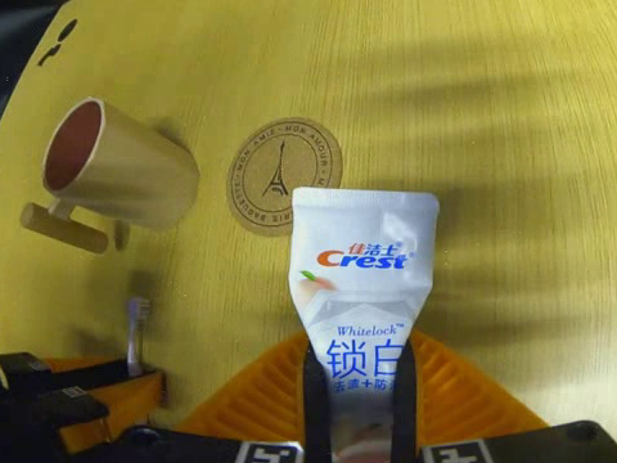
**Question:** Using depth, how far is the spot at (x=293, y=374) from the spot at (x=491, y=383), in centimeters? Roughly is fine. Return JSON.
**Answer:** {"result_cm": 6}

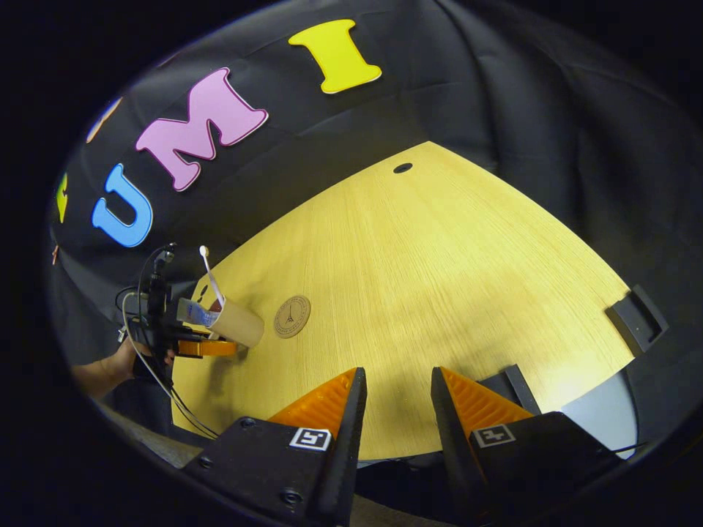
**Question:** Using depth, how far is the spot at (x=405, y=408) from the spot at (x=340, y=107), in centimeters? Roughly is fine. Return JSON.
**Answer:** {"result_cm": 71}

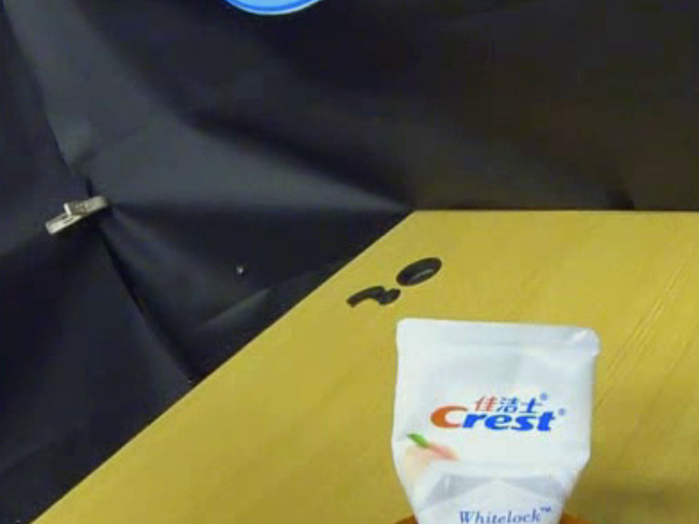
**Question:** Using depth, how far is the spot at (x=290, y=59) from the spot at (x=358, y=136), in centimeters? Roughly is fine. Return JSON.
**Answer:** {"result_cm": 14}

